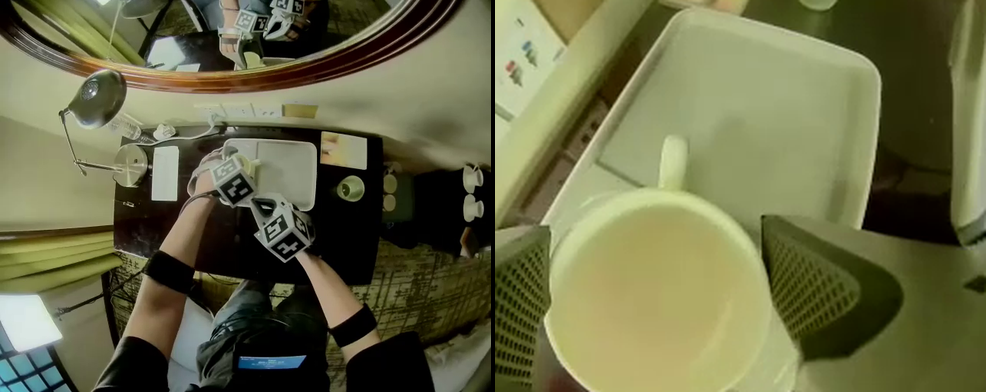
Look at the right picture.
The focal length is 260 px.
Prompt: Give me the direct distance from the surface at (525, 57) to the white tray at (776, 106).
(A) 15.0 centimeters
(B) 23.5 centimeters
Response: (B)

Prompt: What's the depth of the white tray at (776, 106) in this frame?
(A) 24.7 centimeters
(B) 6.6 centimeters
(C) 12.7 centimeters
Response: (A)

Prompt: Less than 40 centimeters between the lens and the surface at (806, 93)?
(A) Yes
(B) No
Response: (A)

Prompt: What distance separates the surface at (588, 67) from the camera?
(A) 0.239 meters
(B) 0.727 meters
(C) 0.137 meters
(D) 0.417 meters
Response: (A)

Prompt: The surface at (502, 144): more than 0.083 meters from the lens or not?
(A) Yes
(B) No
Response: (A)

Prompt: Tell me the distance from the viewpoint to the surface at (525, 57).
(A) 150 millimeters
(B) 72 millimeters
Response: (A)

